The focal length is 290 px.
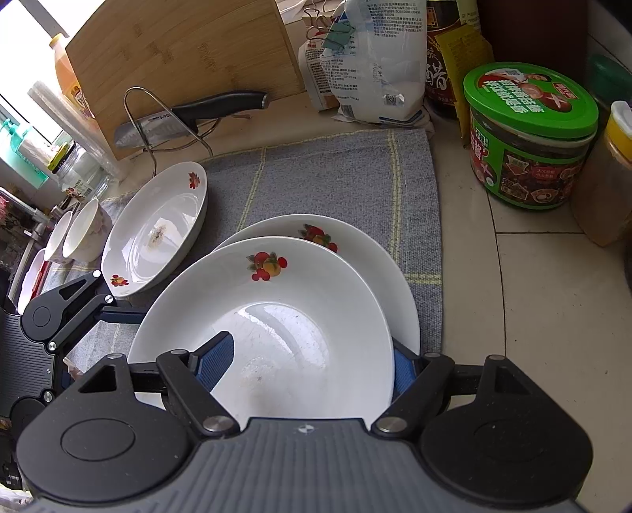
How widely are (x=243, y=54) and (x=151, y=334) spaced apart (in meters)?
0.286

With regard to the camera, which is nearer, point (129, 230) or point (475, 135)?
point (475, 135)

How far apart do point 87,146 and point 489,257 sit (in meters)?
0.642

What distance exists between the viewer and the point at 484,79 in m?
0.147

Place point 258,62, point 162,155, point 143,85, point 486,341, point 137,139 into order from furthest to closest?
point 162,155
point 137,139
point 143,85
point 258,62
point 486,341

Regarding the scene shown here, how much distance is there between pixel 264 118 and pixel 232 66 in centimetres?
10.8

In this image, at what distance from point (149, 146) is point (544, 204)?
1.643 feet

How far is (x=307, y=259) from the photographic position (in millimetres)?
166

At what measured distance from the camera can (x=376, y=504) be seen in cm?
3.6

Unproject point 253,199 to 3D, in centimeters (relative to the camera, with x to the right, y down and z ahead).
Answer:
(-5.2, -7.2, 28.9)

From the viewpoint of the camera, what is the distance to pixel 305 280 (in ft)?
0.554

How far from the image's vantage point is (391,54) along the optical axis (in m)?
0.191

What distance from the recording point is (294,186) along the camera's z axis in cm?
27.4

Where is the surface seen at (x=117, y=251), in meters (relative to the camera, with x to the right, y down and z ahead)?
(-0.246, -0.025, 0.329)

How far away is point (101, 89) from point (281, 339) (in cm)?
46.4

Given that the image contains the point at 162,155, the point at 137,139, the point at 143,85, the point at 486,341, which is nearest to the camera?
the point at 486,341

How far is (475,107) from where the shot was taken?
143mm

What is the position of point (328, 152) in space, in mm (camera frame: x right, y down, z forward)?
(23, -118, 276)

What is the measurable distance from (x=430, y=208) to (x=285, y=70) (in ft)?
0.667

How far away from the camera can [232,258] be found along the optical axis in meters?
0.188

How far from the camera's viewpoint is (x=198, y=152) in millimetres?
389

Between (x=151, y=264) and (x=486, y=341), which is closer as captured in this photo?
(x=486, y=341)

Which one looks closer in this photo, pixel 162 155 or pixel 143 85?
pixel 143 85
